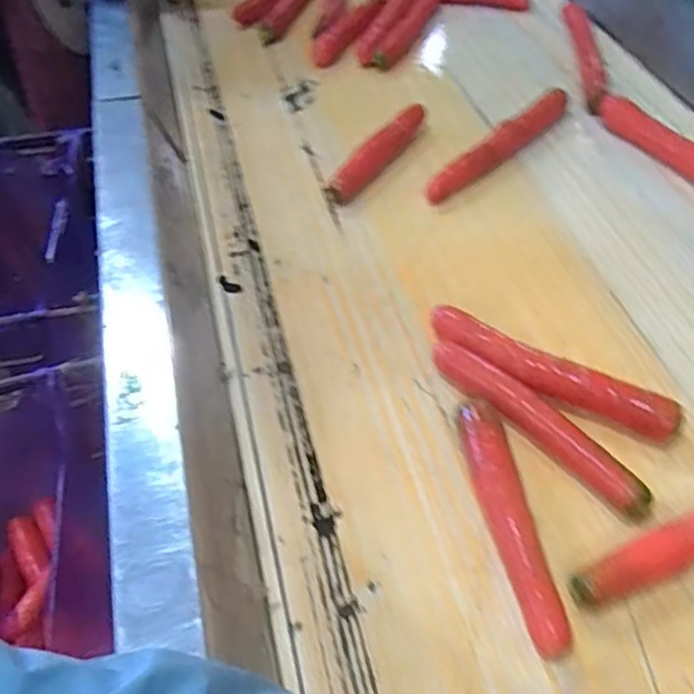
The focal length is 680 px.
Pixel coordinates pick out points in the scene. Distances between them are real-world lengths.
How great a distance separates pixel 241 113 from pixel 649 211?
594 mm

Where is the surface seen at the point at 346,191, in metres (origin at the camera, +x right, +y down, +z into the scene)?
(-0.001, -0.195, 0.856)

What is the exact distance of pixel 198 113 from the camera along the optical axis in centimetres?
103.7

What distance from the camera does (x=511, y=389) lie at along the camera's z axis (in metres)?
0.621

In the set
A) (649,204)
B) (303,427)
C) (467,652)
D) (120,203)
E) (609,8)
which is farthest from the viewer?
(609,8)

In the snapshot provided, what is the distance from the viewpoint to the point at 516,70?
40.22 inches

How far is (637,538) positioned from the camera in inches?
20.08

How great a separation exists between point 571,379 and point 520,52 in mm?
659

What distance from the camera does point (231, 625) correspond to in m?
0.442

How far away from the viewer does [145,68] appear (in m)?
1.330

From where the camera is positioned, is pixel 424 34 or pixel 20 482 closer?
pixel 20 482

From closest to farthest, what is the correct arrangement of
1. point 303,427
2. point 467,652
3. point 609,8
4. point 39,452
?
point 467,652 → point 303,427 → point 39,452 → point 609,8

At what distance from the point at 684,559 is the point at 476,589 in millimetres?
158

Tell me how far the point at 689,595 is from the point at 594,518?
0.084 m

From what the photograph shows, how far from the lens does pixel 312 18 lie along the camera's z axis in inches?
46.51

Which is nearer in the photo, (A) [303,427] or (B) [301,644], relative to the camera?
(B) [301,644]

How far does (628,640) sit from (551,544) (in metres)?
0.083

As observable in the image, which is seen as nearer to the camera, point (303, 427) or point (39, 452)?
point (303, 427)

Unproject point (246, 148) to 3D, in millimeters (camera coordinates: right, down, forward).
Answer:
(-141, -277, 959)

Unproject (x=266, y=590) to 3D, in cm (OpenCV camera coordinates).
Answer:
(-6.1, 18.5, 51.1)

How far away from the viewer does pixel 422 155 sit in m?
0.906

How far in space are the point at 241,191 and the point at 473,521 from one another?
0.538 meters

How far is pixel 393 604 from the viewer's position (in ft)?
1.681
